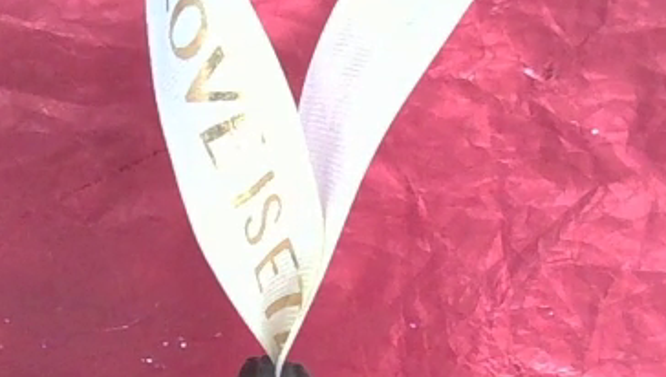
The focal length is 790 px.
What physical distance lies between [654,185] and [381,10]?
7.6 centimetres

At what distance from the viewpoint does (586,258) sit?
0.598ft

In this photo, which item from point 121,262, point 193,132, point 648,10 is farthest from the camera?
point 121,262

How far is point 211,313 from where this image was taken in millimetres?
195

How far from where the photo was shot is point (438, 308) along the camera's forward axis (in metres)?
0.19

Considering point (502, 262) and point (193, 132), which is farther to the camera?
point (502, 262)

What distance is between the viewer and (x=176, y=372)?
0.650 ft

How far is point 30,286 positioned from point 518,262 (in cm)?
11.9

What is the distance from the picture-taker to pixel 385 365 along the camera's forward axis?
0.622ft

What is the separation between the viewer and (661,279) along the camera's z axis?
7.13 inches

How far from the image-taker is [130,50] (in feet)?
0.58

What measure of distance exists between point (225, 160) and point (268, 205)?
1.1 centimetres

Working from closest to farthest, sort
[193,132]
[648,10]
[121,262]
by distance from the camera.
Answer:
[193,132]
[648,10]
[121,262]

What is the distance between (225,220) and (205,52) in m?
0.03

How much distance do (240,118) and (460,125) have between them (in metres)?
0.06

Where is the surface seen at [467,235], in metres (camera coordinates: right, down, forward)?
(0.032, 0.012, 0.191)

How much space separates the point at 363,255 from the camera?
183mm

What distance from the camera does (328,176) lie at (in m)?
0.14

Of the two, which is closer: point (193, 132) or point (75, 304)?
point (193, 132)

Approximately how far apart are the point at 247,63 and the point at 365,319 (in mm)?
74

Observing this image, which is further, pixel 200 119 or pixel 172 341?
pixel 172 341

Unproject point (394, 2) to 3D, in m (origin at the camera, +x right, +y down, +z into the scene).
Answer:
(0.011, -0.034, 0.149)

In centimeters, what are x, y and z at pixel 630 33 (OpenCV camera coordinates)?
(6.2, -3.2, 17.1)
